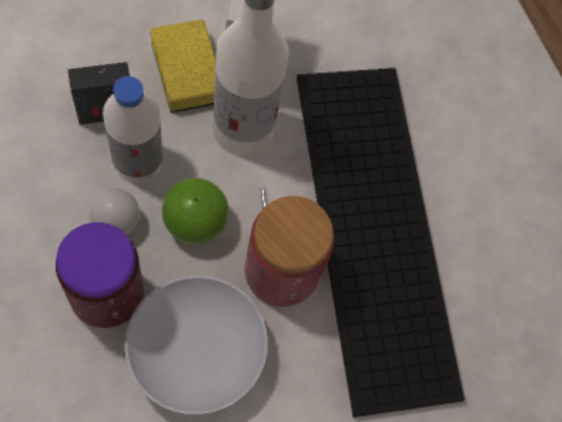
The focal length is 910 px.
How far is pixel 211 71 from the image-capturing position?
1.12 m

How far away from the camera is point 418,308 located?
1.06 meters

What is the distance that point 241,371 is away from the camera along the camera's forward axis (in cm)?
101.4

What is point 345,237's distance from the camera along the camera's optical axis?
1080 millimetres

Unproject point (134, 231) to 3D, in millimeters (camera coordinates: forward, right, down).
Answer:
(1077, -170, 24)

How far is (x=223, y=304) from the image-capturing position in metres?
1.04

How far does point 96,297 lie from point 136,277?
0.05 metres

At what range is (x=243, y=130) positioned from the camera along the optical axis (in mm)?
1057

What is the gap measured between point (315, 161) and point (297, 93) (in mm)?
104

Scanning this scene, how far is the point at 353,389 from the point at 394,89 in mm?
391

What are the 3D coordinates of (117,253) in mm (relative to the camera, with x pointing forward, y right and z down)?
(928, -164, 42)

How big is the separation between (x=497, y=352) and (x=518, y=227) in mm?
165

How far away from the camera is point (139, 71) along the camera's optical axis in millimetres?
1153

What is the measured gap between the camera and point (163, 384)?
1.00 metres

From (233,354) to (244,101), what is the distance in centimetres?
28.3

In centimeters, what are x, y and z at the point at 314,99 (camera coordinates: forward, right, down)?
(114.3, 4.2, -14.1)

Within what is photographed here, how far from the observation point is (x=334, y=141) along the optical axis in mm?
1124
